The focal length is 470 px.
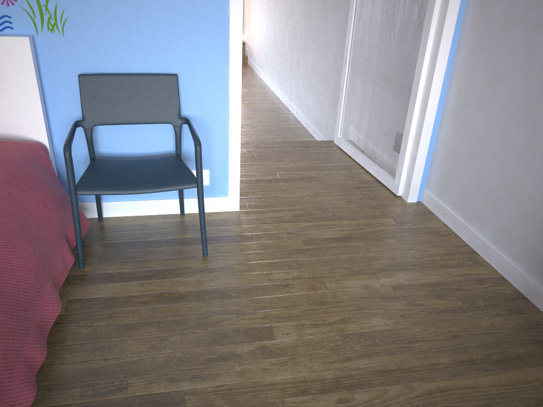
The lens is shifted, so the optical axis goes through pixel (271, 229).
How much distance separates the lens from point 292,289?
1808 millimetres

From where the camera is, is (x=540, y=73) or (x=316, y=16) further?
(x=316, y=16)

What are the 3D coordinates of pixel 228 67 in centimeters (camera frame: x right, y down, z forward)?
(-19, -70, 204)

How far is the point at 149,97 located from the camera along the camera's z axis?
197 cm

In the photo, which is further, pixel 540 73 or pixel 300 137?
pixel 300 137

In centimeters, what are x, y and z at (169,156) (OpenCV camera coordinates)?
(-44, -32, 206)

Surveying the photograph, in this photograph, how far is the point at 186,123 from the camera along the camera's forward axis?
2013mm

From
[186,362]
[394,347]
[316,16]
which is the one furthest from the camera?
[316,16]

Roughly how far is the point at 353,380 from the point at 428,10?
1.74m

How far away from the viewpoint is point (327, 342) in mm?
1555

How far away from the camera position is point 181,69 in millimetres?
2000

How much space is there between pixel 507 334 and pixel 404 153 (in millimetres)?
1162

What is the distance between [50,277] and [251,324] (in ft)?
2.25

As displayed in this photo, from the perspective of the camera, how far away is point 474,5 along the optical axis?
206cm

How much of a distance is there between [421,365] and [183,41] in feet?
5.08

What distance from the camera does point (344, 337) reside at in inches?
62.2

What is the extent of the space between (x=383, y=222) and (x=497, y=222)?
0.53 m

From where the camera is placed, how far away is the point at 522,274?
185 cm

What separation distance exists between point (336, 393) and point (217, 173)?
4.10 ft

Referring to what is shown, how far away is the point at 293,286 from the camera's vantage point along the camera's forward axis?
5.97ft

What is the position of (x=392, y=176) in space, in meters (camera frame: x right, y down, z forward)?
(0.69, -0.30, 2.66)

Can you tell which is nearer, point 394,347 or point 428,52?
point 394,347

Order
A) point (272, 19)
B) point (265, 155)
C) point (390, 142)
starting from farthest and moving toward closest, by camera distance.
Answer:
point (272, 19), point (265, 155), point (390, 142)
